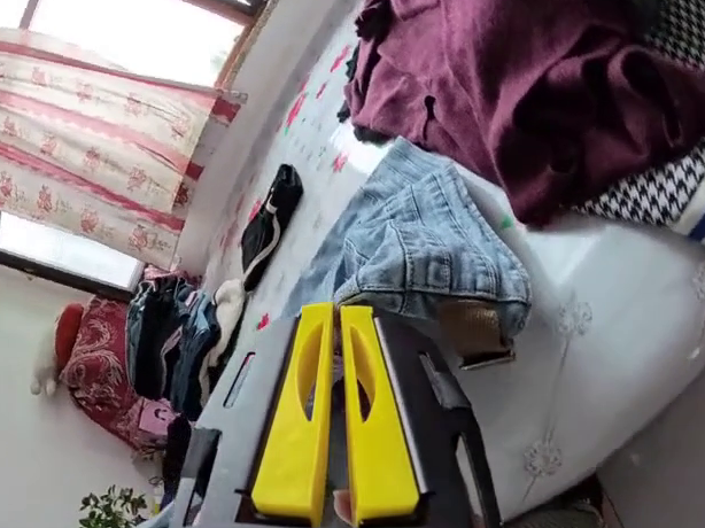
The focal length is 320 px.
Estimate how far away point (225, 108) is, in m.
1.999
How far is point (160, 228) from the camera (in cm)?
252.7
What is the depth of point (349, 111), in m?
0.962
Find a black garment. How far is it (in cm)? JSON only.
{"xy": [264, 231], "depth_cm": 119.1}
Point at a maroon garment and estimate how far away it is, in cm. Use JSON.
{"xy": [487, 51], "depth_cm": 31.4}
